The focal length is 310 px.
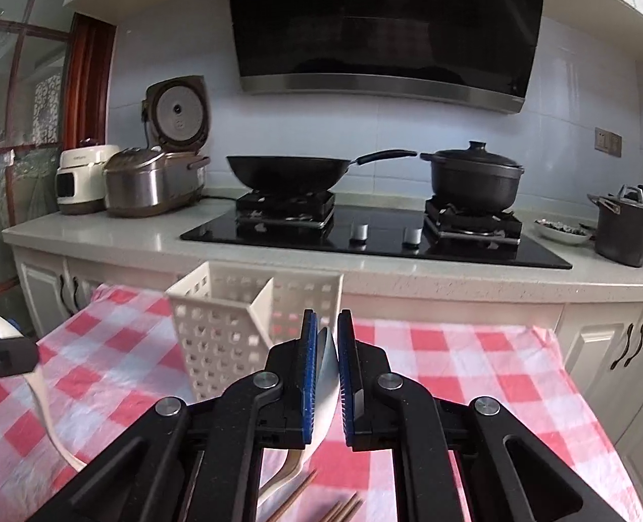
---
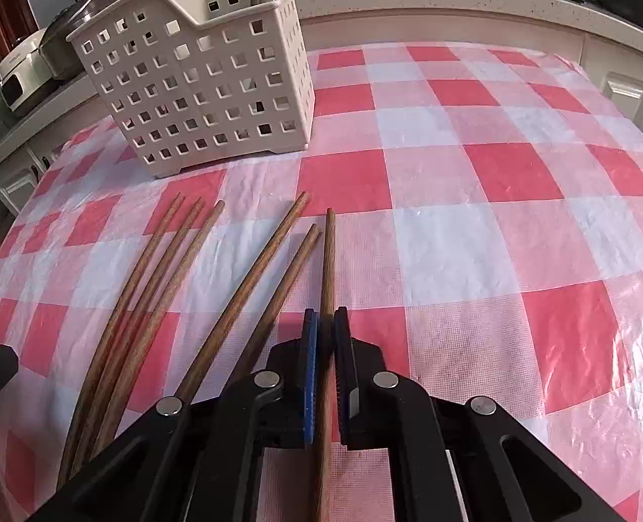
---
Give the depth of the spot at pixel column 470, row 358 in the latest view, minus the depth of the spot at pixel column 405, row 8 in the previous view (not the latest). -49.3 cm
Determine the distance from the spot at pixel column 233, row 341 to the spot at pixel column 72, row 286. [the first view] 67.2 cm
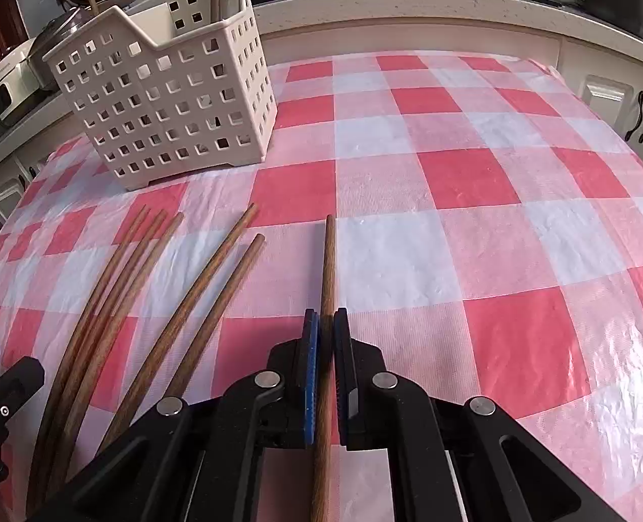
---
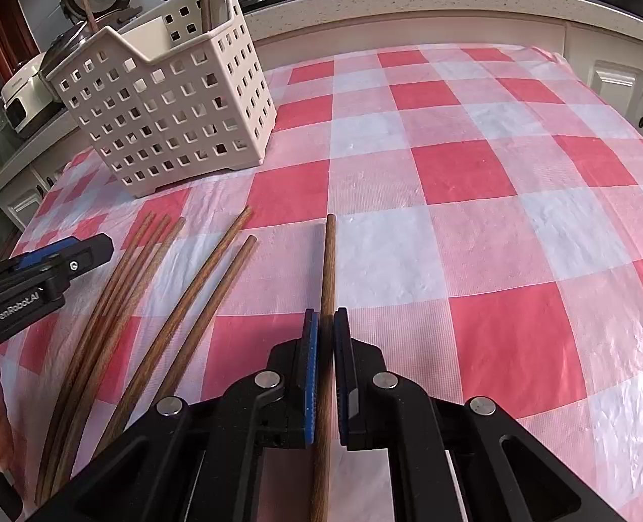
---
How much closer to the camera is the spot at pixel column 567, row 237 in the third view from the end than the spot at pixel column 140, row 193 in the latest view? 11.4 cm
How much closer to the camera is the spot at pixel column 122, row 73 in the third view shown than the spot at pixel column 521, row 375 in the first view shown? 20.2 cm
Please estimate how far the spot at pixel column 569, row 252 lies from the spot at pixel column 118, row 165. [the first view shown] 118.0 cm
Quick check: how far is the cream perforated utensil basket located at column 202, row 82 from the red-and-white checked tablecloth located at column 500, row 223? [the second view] 19.5 cm
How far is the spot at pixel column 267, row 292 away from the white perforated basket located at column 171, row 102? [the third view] 14.2 cm
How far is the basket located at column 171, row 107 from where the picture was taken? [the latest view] 17.9 cm
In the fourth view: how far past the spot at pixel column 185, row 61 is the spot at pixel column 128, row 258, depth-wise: 4.7 cm
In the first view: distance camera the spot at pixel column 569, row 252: 58.0 cm
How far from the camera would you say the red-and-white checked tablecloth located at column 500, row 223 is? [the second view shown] 14.7 cm
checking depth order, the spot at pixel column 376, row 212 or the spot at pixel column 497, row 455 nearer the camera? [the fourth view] the spot at pixel column 497, row 455
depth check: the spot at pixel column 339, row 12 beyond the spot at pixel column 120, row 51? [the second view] yes
